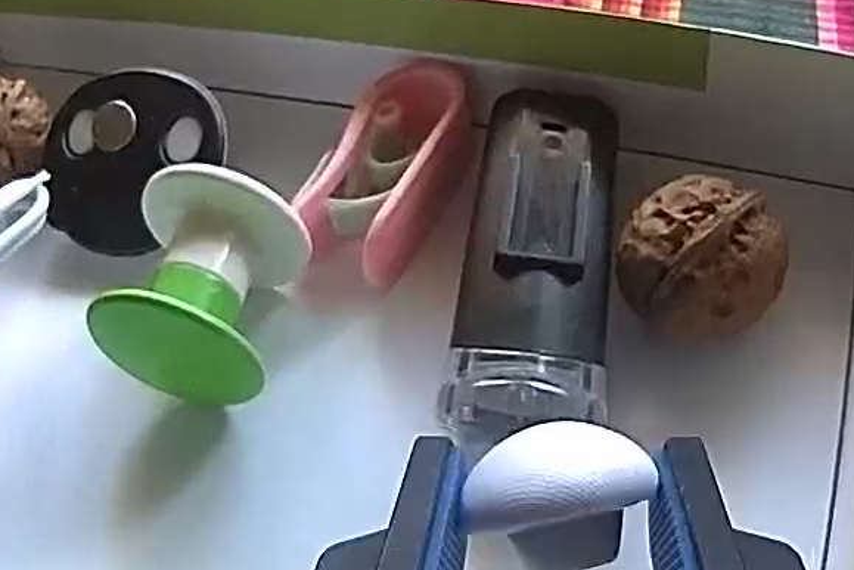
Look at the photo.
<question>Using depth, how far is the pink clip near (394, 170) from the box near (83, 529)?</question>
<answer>9.2 centimetres</answer>
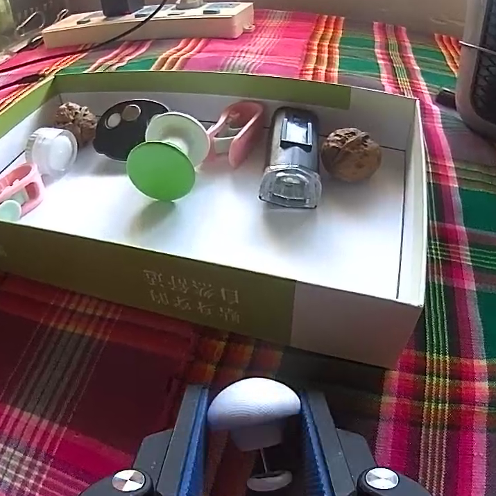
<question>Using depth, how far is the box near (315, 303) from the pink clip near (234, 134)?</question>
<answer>13.7 centimetres</answer>
